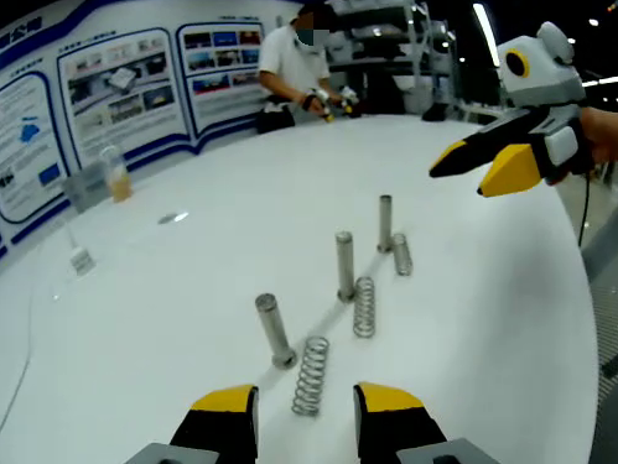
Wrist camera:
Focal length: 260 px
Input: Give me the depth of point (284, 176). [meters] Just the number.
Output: 0.521
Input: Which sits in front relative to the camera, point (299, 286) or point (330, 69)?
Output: point (299, 286)
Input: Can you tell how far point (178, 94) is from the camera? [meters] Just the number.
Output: 1.800
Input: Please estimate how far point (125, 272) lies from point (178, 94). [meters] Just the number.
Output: 2.122
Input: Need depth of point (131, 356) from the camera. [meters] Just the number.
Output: 0.168
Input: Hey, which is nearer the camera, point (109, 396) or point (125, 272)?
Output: point (109, 396)
